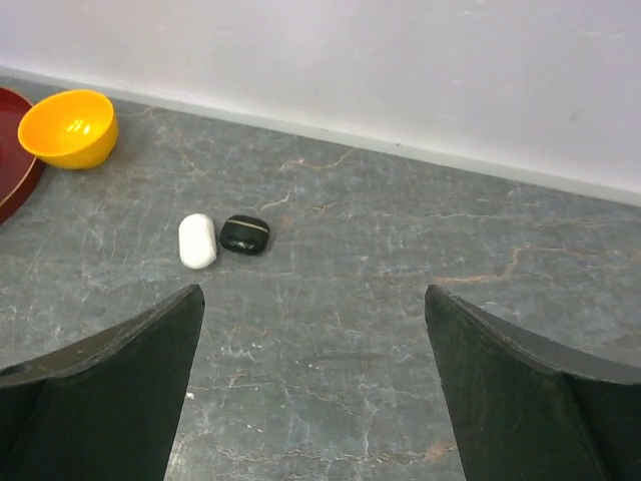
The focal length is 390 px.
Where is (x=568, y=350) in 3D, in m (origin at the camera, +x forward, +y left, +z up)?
(0.087, -0.056, -0.024)

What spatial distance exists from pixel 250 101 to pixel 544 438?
1.829 feet

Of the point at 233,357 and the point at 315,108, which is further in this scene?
the point at 315,108

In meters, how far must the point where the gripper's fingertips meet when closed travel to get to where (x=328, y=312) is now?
0.267

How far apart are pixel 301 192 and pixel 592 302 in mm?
345

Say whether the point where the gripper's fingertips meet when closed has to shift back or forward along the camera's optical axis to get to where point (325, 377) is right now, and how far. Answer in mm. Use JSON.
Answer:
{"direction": "forward", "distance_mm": 228}

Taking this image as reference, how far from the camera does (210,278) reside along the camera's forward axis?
1.414 ft

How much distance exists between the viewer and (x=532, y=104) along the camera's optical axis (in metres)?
0.441

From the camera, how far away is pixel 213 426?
35.6 centimetres

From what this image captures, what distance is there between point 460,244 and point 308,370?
0.222 metres

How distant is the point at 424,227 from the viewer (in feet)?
1.514

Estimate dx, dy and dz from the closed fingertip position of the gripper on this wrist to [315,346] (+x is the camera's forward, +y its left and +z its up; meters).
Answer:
(0.243, 0.001, -0.084)

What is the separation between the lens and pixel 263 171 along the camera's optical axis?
0.506 meters

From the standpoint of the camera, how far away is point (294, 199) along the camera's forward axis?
1.585 ft

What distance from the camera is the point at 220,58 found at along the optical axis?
513 mm

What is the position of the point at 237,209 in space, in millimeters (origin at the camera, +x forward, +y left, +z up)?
(476, 98, 38)

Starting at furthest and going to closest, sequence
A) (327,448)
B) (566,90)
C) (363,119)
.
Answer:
(363,119) → (566,90) → (327,448)

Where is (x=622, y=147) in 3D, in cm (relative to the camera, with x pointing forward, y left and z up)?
(45.4, -35.6, 10.9)

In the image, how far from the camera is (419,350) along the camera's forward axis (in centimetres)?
39.0

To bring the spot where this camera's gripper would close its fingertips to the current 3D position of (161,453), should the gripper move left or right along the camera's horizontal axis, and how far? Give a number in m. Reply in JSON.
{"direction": "left", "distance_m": 0.043}

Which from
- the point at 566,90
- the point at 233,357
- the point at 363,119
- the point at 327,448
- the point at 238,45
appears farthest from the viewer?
the point at 363,119

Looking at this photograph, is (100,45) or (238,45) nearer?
(238,45)

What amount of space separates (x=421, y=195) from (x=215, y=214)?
0.252m

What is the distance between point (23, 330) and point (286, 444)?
0.975 ft

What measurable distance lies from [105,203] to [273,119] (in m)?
0.248

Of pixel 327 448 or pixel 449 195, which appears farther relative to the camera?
pixel 449 195

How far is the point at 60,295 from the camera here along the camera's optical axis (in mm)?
422
